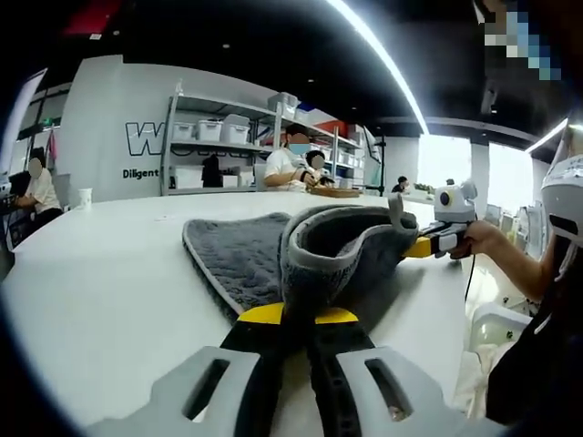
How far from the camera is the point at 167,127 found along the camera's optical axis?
1992 millimetres

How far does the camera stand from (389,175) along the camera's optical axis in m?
5.200

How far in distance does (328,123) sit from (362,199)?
12.100 ft

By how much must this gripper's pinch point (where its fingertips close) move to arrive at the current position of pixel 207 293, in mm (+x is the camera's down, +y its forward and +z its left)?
(22, 38, 82)

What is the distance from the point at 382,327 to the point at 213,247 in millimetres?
219

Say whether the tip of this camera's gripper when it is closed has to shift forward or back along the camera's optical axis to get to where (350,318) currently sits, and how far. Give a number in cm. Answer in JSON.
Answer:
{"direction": "back", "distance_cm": 3.9}

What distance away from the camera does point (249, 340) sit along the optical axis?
0.230 ft

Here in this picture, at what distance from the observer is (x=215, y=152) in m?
2.619

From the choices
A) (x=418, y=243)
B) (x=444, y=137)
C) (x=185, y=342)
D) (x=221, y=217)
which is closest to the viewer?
(x=185, y=342)

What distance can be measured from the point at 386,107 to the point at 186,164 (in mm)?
4370

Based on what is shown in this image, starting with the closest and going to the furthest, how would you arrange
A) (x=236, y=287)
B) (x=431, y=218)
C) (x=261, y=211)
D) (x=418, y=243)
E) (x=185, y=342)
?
(x=185, y=342), (x=236, y=287), (x=418, y=243), (x=261, y=211), (x=431, y=218)

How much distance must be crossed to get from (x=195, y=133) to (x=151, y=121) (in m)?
0.777

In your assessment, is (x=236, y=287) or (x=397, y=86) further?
(x=397, y=86)

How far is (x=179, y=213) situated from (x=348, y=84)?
3.694 metres

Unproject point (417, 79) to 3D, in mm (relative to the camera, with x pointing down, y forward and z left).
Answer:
(-2564, 2329, -2274)

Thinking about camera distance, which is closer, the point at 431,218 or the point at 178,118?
the point at 431,218

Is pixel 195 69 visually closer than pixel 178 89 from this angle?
No

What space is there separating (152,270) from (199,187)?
2.309m

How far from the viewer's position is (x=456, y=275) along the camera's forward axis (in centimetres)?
20.2

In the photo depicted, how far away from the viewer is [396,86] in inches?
104.45

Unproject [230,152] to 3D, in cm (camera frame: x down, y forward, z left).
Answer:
(-102.7, 278.8, 101.5)

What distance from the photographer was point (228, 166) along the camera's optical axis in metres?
2.822

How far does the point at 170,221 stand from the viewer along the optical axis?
395mm

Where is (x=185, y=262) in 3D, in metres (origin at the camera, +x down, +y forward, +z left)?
(0.057, 0.215, 0.141)

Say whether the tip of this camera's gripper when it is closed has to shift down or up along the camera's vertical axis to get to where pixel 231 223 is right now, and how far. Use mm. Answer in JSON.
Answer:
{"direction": "up", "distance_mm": 41}

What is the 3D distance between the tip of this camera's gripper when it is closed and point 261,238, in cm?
16.8

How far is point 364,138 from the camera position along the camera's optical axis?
4.633 meters
